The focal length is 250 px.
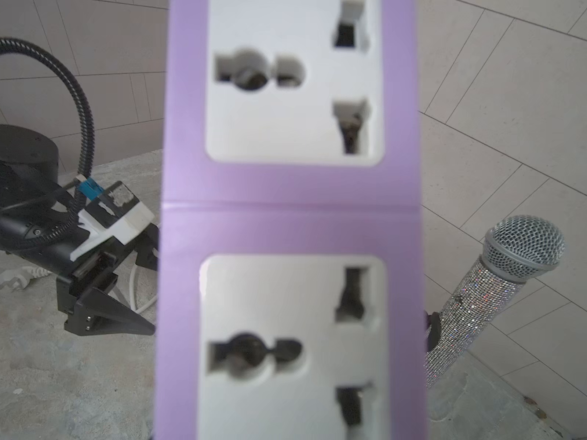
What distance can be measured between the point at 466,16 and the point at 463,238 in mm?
330

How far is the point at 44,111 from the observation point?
568 millimetres

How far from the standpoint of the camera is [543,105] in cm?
35.7

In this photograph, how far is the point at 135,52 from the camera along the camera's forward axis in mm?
656

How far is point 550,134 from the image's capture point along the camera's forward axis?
0.36 meters

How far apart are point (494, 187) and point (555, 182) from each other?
0.07m

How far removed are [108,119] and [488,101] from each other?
86.6 cm

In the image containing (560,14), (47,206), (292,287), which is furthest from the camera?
(560,14)

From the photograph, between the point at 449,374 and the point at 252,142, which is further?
the point at 449,374

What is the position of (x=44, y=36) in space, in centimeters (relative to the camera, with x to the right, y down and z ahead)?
(-52.2, -36.0, 51.3)

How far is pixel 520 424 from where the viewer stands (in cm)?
45.2

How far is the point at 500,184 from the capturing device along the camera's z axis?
41.7cm

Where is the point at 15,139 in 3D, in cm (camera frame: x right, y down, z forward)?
(-26.7, -7.2, 23.0)

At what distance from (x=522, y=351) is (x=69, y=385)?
784 millimetres

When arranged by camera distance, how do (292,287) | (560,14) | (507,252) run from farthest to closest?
1. (560,14)
2. (507,252)
3. (292,287)

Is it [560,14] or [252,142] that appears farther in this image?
[560,14]

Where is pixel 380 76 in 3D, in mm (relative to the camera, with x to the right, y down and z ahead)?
(20, -31, 60)

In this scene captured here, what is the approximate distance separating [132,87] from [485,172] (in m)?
0.86

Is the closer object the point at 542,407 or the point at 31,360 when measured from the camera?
the point at 31,360

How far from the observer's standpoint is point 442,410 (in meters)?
0.43

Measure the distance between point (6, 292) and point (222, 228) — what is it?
1.914ft

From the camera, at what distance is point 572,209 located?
1.236ft

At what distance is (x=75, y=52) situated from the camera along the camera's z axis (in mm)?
564
